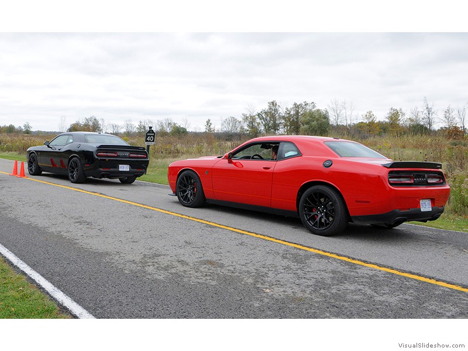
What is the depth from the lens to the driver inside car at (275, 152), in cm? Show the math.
Edges: (275, 145), (273, 159)
Real size across the line of sight ≈ 25.0 cm
Apparent size = √((275 - 273)² + (159 - 145)²) = 14 px
Focal length ≈ 410 px
Distance from the camera = focal length · real size / apparent size = 410 · 25.0 / 14 = 732.1 cm
